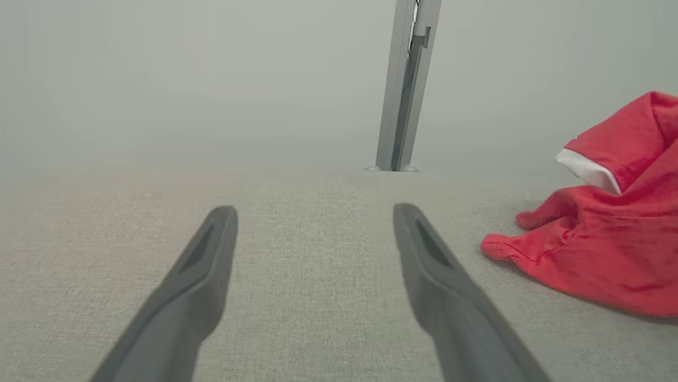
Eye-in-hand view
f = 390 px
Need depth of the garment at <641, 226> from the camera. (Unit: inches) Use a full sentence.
Measured from the camera, the garment at <641, 226> is 11 inches away.
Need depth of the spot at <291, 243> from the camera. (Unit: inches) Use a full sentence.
Measured from the camera, the spot at <291, 243> is 13 inches away.
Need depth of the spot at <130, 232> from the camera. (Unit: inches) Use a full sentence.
Measured from the camera, the spot at <130, 232> is 13 inches away.
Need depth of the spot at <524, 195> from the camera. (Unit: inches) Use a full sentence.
Measured from the camera, the spot at <524, 195> is 17 inches away.
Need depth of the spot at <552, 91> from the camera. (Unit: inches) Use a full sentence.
Measured from the camera, the spot at <552, 91> is 28 inches away.
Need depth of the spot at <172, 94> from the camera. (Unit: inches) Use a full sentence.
Measured from the camera, the spot at <172, 94> is 28 inches away.
